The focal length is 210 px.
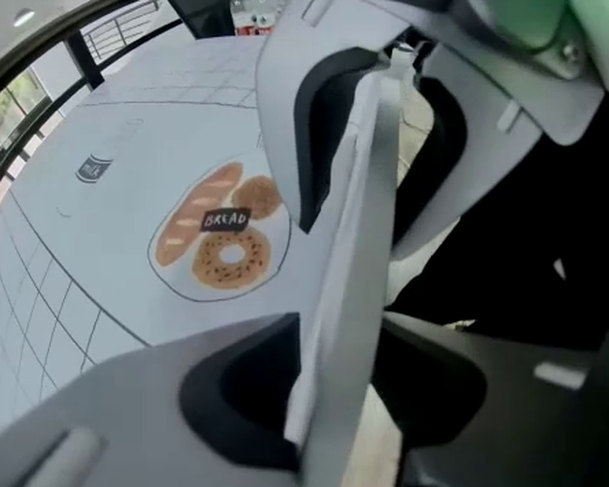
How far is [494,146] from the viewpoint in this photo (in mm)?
59

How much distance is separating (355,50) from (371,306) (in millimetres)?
97

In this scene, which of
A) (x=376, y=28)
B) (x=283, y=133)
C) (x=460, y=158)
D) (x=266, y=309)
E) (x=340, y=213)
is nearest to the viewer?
(x=376, y=28)

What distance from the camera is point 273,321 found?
0.090m

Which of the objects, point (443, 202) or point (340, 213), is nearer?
point (443, 202)

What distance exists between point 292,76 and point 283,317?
10.9 cm

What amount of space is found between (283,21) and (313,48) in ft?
0.063

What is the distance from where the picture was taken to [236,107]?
0.832ft

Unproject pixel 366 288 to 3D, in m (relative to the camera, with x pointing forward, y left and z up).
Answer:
(0.075, -0.023, -0.017)

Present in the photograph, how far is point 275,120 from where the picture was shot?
90mm

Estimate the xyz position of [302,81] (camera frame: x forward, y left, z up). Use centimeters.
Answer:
(7.3, 0.2, 6.9)

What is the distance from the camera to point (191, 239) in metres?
0.180

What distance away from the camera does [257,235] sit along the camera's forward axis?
0.591ft

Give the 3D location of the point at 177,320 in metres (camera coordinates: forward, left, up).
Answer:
(0.154, 0.102, -0.064)

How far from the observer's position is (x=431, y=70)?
52 mm

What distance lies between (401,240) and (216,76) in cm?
42.7

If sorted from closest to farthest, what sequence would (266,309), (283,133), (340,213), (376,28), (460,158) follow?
(376,28) < (460,158) < (283,133) < (266,309) < (340,213)

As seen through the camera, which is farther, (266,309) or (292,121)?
(266,309)

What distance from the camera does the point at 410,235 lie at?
0.102 metres

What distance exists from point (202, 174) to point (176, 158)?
54mm

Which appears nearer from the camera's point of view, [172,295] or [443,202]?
[443,202]

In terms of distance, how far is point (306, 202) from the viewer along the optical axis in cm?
11.2

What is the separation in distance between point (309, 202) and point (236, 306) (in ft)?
0.333
